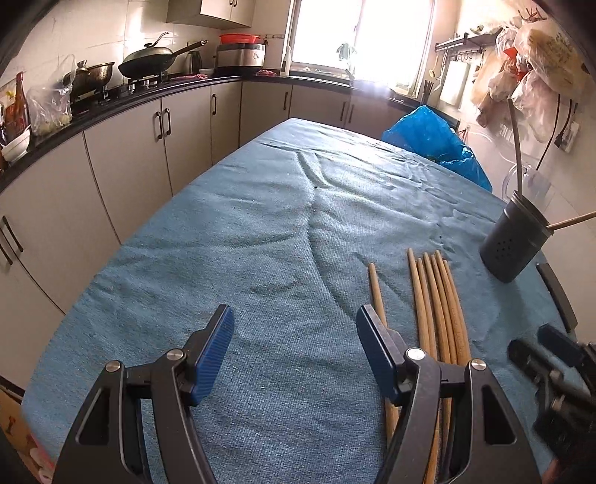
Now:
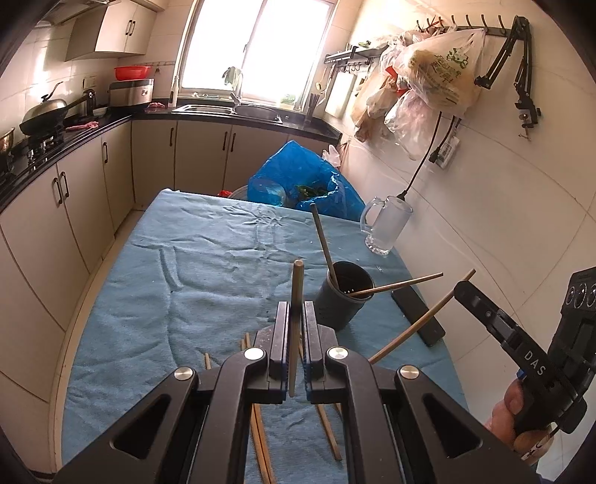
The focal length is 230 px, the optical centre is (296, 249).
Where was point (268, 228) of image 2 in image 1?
[418, 169]
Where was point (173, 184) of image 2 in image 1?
hidden
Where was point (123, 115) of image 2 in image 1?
[234, 75]
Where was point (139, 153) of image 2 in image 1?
[248, 114]
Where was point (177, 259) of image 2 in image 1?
[321, 163]
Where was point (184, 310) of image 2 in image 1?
[335, 206]
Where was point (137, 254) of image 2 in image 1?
[264, 151]
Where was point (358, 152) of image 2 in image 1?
[479, 138]
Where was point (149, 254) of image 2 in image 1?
[282, 153]
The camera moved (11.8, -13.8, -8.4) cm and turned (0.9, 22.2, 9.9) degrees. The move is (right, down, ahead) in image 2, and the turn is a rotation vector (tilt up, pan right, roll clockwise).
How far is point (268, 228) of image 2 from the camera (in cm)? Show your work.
In image 1: (418, 169)
Lens distortion: too large to triangulate
Estimated depth ≈ 55.7 cm
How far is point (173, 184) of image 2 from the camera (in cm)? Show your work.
In image 1: hidden, so can't triangulate
Estimated depth ≈ 144.0 cm
